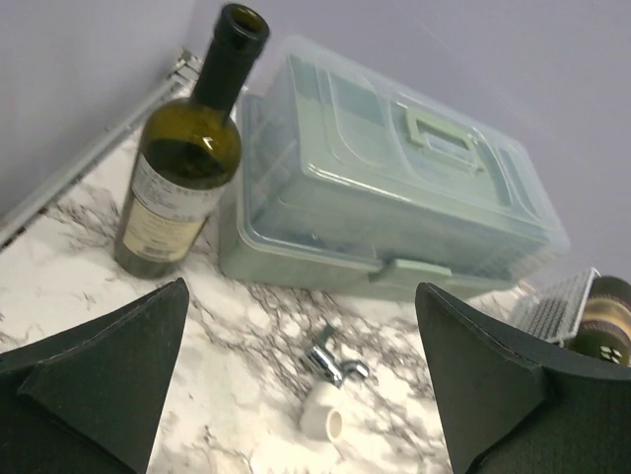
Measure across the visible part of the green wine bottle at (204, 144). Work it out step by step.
True span ≈ 6.8 cm
Endpoints: (144, 129), (239, 153)
Span in pixels = √((239 − 144)² + (153 − 129)²) = 98 px
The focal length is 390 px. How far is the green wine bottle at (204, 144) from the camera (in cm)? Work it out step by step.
Distance from the camera = focal length × true span ÷ span in pixels = 390 × 6.8 ÷ 98 = 27.1 cm
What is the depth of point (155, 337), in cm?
11.9
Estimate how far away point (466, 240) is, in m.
0.44
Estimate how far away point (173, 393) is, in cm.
37.4
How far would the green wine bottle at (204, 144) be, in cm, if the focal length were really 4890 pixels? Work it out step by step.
Distance from the camera = focal length × true span ÷ span in pixels = 4890 × 6.8 ÷ 98 = 339.3 cm
